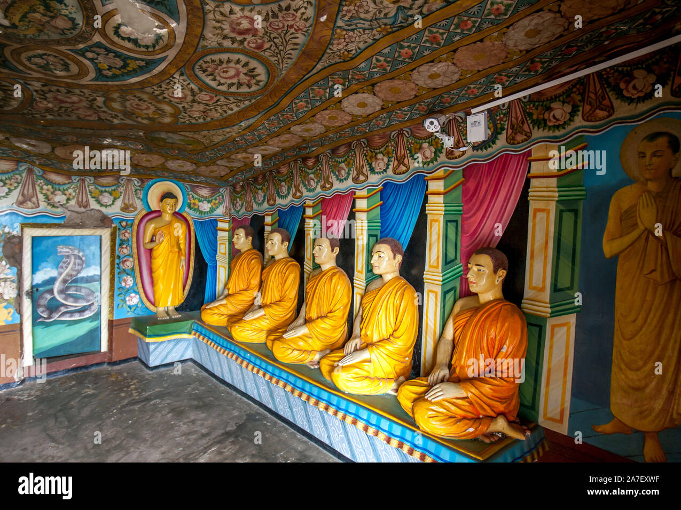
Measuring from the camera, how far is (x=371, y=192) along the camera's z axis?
3649 mm

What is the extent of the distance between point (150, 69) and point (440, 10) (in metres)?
1.90

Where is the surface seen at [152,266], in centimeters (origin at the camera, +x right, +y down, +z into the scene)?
(-308, 19, 554)

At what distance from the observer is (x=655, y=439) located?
6.46ft

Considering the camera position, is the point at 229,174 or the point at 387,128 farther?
the point at 229,174

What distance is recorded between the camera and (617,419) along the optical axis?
6.92 ft

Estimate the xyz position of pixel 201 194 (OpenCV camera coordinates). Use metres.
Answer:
(-2.46, -1.07, 5.96)

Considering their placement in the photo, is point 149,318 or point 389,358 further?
point 149,318

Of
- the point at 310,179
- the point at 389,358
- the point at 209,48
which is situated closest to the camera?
the point at 209,48

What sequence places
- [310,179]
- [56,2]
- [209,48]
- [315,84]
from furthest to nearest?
1. [310,179]
2. [315,84]
3. [209,48]
4. [56,2]

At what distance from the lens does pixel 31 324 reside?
465 cm

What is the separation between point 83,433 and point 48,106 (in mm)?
3123

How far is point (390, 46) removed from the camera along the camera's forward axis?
1.98 m

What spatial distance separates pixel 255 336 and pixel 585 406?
3.45 metres

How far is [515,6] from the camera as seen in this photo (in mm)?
1624

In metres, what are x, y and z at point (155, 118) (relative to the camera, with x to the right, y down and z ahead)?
(-1.74, -1.29, 3.19)

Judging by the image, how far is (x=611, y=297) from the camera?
7.06 ft

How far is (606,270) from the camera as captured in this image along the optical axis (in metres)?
2.18

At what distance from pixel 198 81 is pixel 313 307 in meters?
2.52

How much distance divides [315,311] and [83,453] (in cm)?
251

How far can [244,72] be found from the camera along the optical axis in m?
2.34

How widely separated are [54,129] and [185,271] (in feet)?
9.52
